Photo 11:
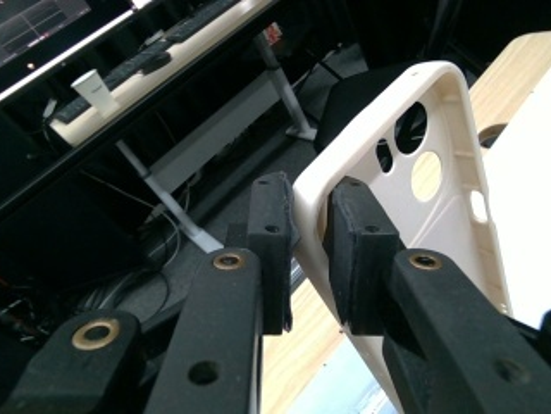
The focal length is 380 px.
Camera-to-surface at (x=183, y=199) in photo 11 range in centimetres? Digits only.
177.1
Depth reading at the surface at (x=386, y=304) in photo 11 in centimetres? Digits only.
8.1
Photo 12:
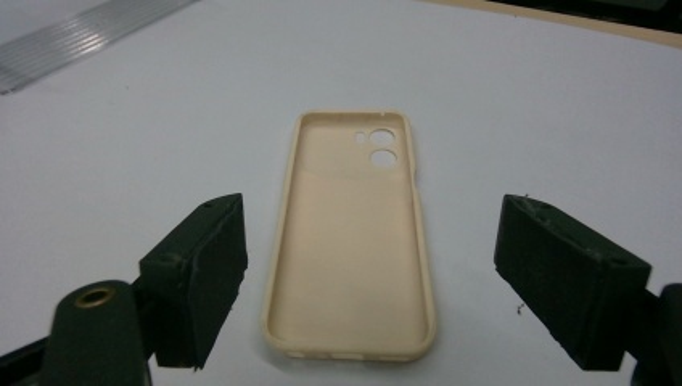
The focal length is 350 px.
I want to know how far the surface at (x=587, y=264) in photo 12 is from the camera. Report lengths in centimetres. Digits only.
6.6
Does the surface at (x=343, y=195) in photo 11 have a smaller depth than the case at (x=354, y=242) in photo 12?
yes
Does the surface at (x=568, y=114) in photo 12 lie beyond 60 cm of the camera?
no
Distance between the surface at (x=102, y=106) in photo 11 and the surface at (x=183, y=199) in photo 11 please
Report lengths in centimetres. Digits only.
79.3
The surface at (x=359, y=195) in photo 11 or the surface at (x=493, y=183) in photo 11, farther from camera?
surface at (x=493, y=183) in photo 11
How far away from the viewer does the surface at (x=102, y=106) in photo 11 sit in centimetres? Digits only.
101.4
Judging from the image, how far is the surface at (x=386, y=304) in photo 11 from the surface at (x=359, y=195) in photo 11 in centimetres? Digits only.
2.8
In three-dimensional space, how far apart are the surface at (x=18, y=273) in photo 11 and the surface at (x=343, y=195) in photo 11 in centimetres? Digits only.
174.6
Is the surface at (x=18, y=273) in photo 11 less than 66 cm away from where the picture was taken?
no
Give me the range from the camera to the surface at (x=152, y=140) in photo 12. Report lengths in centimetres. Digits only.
25.6
